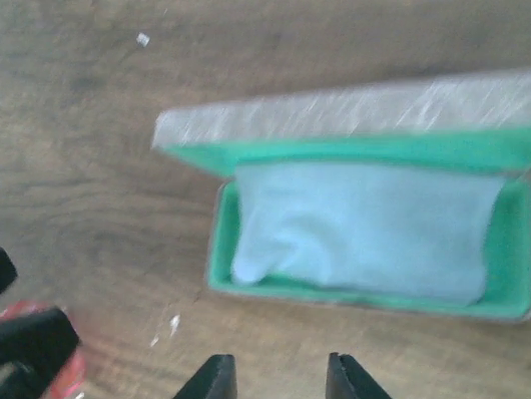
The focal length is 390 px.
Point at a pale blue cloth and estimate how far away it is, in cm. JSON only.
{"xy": [371, 227], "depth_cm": 19.9}
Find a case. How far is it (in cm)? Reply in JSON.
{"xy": [498, 121], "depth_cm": 12.0}
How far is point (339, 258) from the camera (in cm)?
20.5
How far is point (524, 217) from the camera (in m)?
0.17
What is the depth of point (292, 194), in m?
0.21
